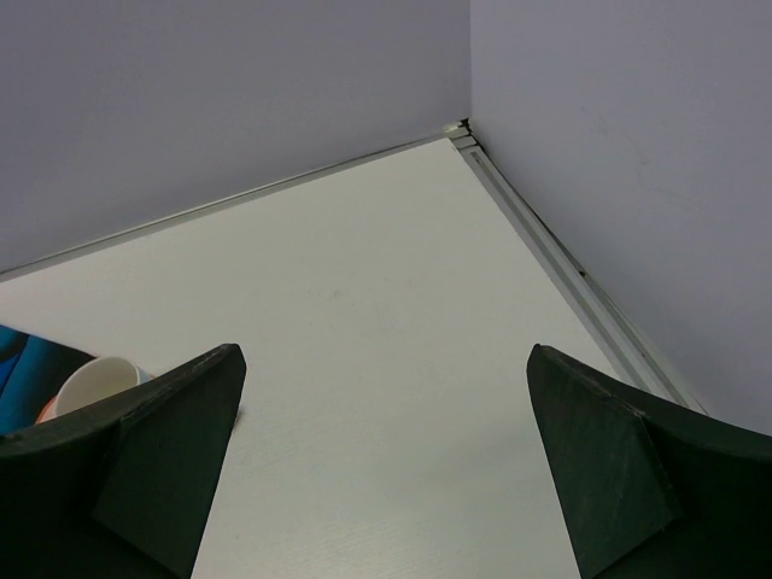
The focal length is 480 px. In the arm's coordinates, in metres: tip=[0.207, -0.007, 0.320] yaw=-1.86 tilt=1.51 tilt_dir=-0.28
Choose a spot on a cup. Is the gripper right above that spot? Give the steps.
Cup: pixel (105, 376)
Where the gripper would land: (440, 541)
Offset right in the picture ≈ -0.310 m
Offset up in the picture ≈ 0.135 m
Picture right, in the arm's axes = (cos(yaw), sin(yaw)) = (cos(-1.86), sin(-1.86)) = (-0.285, -0.958)
Picture up, in the arm's axes = (-sin(yaw), cos(yaw)) = (0.958, -0.285)
Move = offset right · picture right + offset up · picture up = -0.310 · (-0.285, -0.958) + 0.135 · (0.958, -0.285) = (0.218, 0.259) m
Target = tip + move = (0.207, -0.007) + (0.218, 0.259) = (0.425, 0.252) m
Distance to move = √(0.218² + 0.259²) = 0.339 m
Lined up (within 0.02 m)? 0.339 ≥ 0.02, so no
